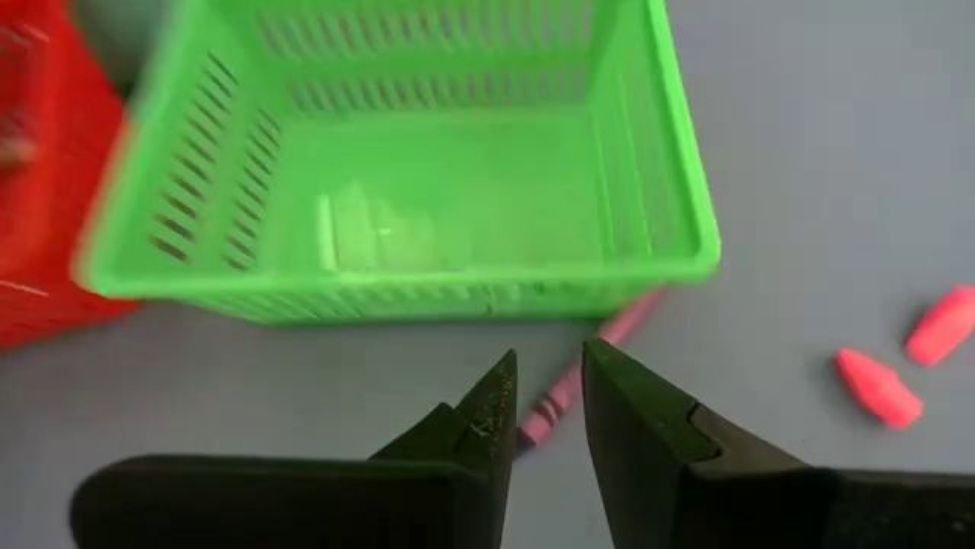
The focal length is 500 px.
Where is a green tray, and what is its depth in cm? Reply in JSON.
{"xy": [395, 168], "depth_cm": 19.4}
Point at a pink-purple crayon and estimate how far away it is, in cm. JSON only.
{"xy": [561, 398], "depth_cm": 15.0}
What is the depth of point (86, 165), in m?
0.16
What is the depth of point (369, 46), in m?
0.18
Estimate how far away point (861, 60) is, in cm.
21.0
